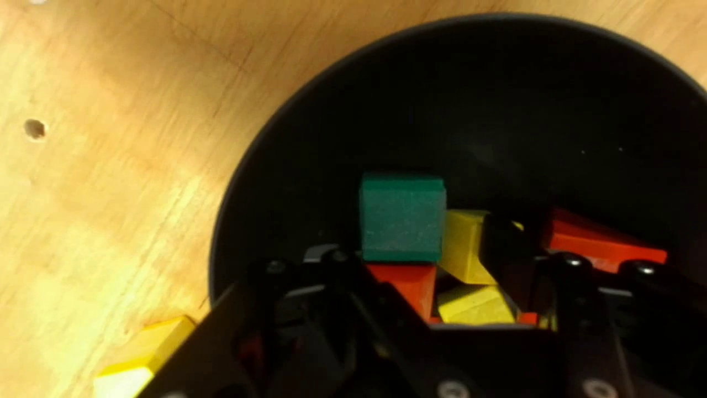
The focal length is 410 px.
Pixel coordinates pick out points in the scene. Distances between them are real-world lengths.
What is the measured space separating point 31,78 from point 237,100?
0.302 ft

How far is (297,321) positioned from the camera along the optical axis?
0.380 ft

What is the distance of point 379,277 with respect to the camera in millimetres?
158

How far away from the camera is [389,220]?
160 mm

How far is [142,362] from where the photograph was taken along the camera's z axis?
17.4 cm

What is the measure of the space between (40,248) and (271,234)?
0.13 meters

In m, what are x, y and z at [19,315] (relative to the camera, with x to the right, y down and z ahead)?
(-0.178, 0.060, 0.215)

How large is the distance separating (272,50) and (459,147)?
0.09 m

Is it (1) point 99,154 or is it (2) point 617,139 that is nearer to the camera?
(2) point 617,139

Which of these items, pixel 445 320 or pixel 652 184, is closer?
pixel 652 184

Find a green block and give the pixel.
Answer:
[404,218]

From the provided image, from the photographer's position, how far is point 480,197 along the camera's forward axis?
182 millimetres

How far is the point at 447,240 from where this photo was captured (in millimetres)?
177

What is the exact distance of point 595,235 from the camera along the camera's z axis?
6.13 inches

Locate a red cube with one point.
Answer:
[408,284]

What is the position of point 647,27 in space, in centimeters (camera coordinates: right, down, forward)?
(11.6, -6.9, 16.1)

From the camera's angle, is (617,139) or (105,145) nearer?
(617,139)

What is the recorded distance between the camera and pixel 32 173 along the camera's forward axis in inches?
7.57

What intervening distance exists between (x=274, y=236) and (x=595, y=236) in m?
0.12
